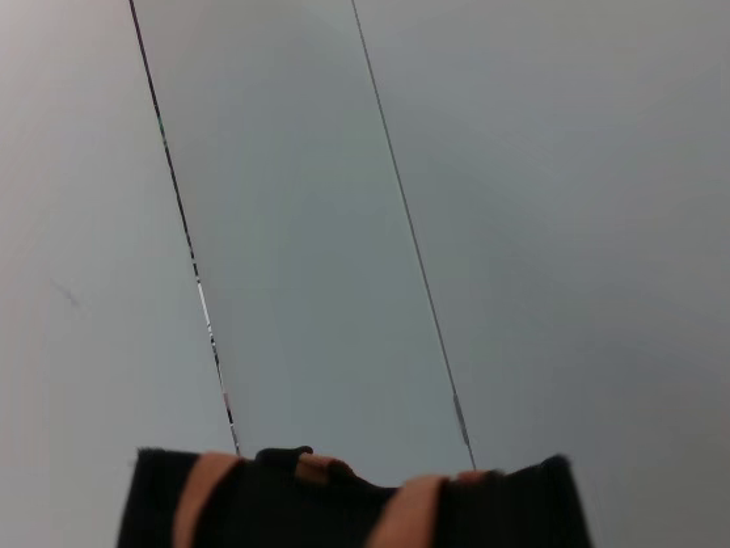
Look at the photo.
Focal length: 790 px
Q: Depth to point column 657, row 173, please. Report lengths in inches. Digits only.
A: 22.7
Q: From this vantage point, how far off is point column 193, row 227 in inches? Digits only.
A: 41.2
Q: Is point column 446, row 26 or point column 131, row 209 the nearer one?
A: point column 446, row 26
